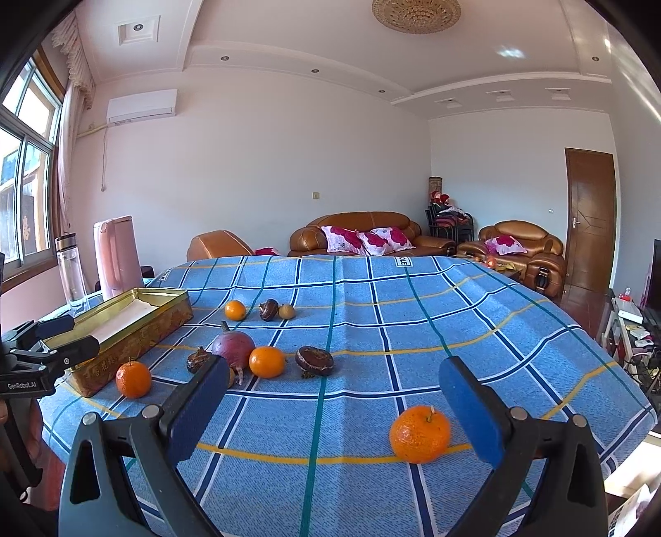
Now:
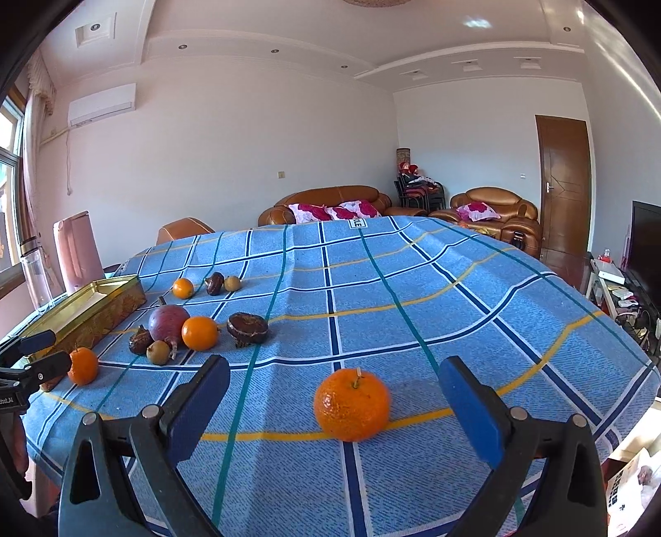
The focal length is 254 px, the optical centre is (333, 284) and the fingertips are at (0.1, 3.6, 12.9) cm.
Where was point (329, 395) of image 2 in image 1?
[408, 427]
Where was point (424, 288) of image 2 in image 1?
[467, 332]
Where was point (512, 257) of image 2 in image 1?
[545, 310]
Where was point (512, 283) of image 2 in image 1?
[544, 334]
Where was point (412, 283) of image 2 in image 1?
[456, 327]
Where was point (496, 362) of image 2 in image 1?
[527, 402]
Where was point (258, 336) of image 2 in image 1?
[326, 370]
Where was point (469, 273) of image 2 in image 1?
[507, 322]
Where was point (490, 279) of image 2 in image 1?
[525, 329]
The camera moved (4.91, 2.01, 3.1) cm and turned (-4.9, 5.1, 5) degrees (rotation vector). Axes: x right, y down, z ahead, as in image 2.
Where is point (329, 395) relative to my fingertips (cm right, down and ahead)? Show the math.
Match in image 1: (408, 427)
Lens distortion: too large to triangulate
Depth by eye ≈ 13.4 cm
Right of the camera ≈ -0.2 cm
Down from the camera ≈ 6.3 cm
Offset = (right, down, depth) − fingertips = (-0.2, 6.3, 13.4) − (0.1, 3.6, 12.9) = (-0.3, 2.7, 0.5) cm
If I closed now, would that point be between the fingertips? no
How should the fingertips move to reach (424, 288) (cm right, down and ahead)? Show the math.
Match in image 1: (467, 332)
Lens distortion: too large to triangulate
Depth by eye ≈ 31.2 cm
Right of the camera ≈ 11.6 cm
Down from the camera ≈ 0.5 cm
Offset = (right, down, depth) − fingertips = (11.6, 0.5, 31.2) − (0.1, 3.6, 12.9) = (11.5, -3.1, 18.3) cm
If I closed now, would that point be between the fingertips? no
